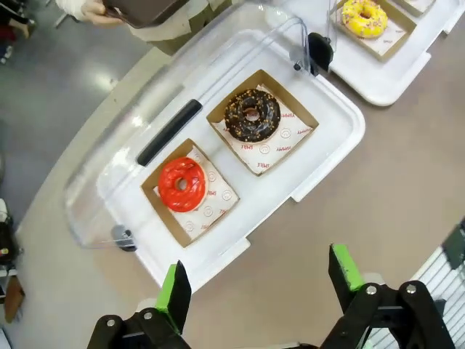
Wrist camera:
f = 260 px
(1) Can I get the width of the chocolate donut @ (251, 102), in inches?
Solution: 3.6 in
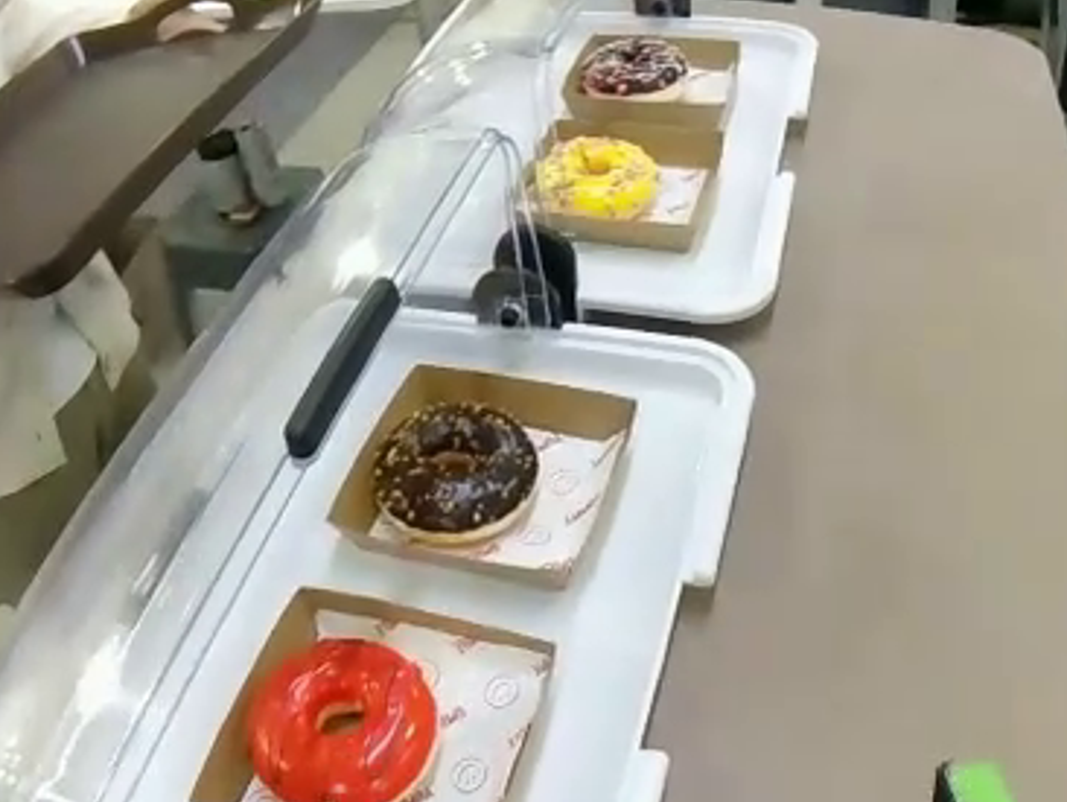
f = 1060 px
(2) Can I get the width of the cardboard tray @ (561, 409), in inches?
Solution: 5.6 in
